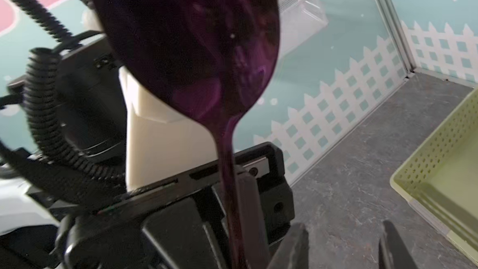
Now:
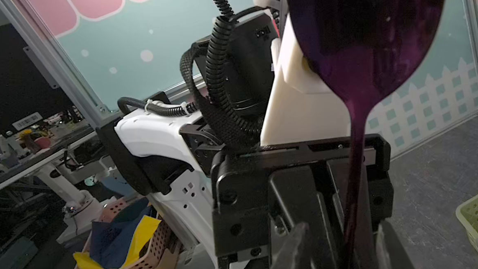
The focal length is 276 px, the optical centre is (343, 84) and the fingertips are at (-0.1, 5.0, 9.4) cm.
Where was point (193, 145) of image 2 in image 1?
[49, 206]
